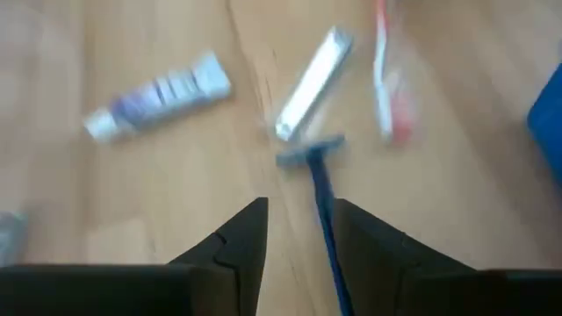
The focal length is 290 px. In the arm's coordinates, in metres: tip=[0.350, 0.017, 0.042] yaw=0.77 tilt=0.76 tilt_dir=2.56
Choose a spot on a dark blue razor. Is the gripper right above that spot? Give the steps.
Dark blue razor: at (320, 196)
Spot straight below the gripper: (316, 228)
Offset right in the picture ~ 0.003 m
Offset up in the picture ~ 0.016 m
Picture right, in the arm's axes = (cos(yaw), sin(yaw)) = (cos(0.77), sin(0.77)) = (0.718, 0.696)
Picture up, in the arm's axes = (-sin(yaw), cos(yaw)) = (-0.696, 0.718)
Move = offset right * picture right + offset up * picture up = 0.003 * (0.718, 0.696) + 0.016 * (-0.696, 0.718) = (-0.009, 0.014) m
Goal = tip + move = (0.350, 0.017) + (-0.009, 0.014) = (0.341, 0.031) m
Distance to move = sqrt((-0.009)**2 + 0.014**2) = 0.017 m
Lined up (within 0.02 m)? 0.017 < 0.02, so yes
